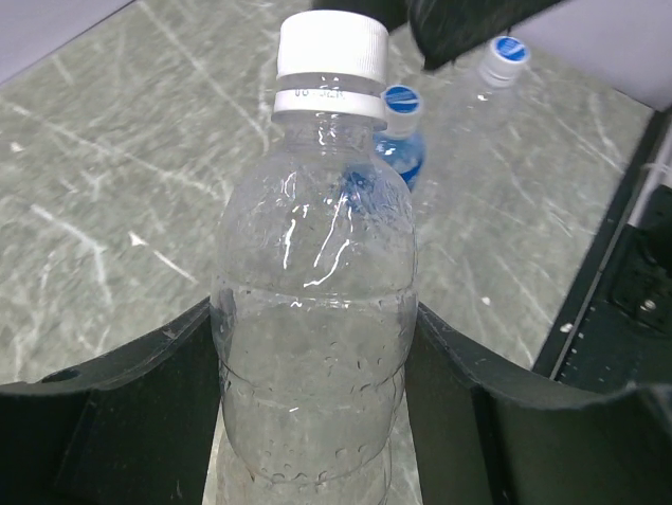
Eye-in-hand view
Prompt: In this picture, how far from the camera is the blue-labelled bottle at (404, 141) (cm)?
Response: 30.2 centimetres or so.

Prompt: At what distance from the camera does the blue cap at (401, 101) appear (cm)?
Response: Depth: 28.4 centimetres.

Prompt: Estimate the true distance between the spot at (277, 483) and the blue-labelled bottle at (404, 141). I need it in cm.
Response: roughly 24.9 centimetres

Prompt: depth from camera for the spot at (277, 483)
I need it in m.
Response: Somewhere near 0.108 metres.

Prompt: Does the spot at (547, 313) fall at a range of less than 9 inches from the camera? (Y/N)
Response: N

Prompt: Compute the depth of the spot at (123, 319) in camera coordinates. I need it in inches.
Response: Looks like 16.1 inches.

